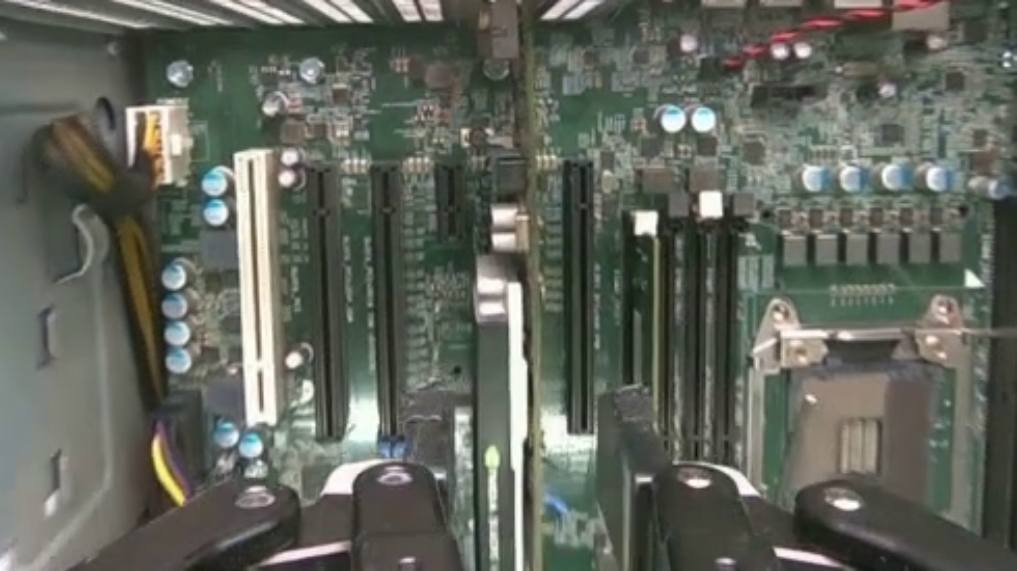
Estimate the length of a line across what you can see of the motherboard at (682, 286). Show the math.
Real size: about 27.5 cm
Opposite edges: (168, 357), (997, 244)
Apparent size = sqrt((997 - 168)^2 + (357 - 244)^2) = 837 px
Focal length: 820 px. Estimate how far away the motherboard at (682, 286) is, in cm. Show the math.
Depth = focal length * real size / apparent size = 820 * 27.5 / 837 = 26.9 cm
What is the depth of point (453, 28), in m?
0.260
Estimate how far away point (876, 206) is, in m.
0.267
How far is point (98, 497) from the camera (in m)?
0.234
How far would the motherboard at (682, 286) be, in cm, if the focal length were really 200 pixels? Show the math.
Depth = focal length * real size / apparent size = 200 * 27.5 / 837 = 6.6 cm
